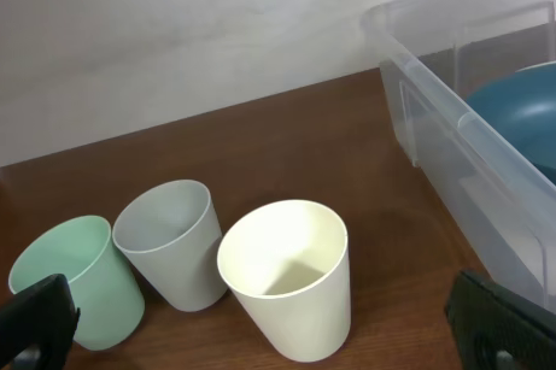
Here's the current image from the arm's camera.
Trading the positions of the mint green cup at x=72, y=251 and the white cup at x=165, y=225, which of them, the mint green cup at x=72, y=251 or the white cup at x=165, y=225, moves to the right? the mint green cup
If I poke the right side of the white cup at x=165, y=225, as seen in the image, does it move closer to the mint green cup at x=72, y=251? yes
